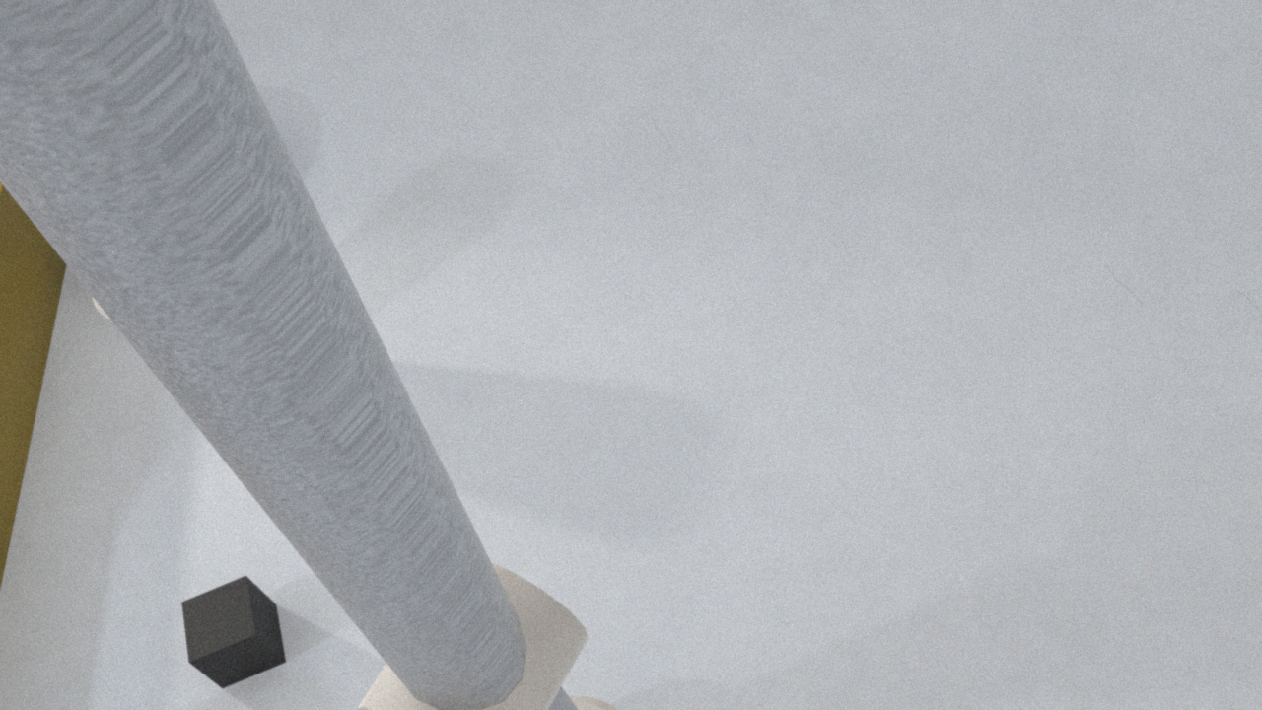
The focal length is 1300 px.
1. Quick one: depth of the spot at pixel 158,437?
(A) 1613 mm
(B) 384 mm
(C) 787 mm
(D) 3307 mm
(C)
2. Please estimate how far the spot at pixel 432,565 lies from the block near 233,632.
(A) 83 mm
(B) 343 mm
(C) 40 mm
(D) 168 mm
(B)
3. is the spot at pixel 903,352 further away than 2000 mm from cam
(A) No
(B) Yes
(A)
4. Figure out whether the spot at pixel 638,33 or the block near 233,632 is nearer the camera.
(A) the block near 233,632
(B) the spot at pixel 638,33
(A)
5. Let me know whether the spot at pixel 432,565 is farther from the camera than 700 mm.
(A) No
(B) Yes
(A)
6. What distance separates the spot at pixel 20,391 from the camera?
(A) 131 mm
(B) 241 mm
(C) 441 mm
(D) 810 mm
(D)
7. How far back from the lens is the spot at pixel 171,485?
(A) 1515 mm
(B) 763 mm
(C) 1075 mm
(B)
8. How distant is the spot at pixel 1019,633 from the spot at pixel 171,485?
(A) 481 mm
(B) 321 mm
(A)
